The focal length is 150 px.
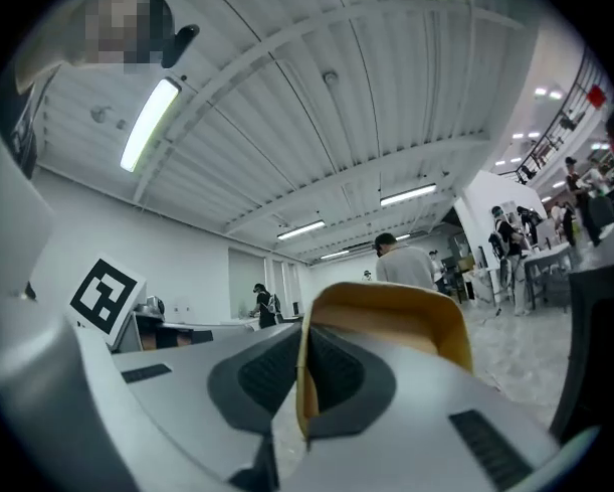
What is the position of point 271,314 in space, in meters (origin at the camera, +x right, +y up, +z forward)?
(-0.707, -1.376, 2.850)

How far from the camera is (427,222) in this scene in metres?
4.004

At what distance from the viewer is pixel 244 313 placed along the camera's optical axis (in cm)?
323.0

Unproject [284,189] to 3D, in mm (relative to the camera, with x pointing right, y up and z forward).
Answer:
(-362, 928, 2398)

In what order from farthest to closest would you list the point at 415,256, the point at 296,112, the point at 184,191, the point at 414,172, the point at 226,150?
1. the point at 414,172
2. the point at 184,191
3. the point at 226,150
4. the point at 296,112
5. the point at 415,256

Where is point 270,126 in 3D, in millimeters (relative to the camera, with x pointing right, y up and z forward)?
(-388, 1295, 1371)

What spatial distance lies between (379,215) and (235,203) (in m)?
3.240

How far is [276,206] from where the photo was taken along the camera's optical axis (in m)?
2.559

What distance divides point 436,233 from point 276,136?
5453 mm

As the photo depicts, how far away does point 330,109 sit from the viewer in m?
1.276

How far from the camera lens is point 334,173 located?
7.303ft

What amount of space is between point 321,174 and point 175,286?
3.071 meters

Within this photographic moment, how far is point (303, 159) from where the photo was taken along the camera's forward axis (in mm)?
1893

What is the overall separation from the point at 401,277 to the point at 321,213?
256.9cm

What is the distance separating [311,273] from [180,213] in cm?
414.7

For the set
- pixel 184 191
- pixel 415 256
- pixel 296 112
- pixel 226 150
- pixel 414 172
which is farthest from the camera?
pixel 414 172

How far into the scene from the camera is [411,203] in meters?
3.258

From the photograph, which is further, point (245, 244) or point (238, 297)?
point (245, 244)

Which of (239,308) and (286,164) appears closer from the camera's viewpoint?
(286,164)

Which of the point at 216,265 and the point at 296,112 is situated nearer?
the point at 296,112

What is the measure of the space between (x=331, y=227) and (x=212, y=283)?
3.102 metres

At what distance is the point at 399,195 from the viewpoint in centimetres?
244.1

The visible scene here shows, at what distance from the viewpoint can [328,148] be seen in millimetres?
1770
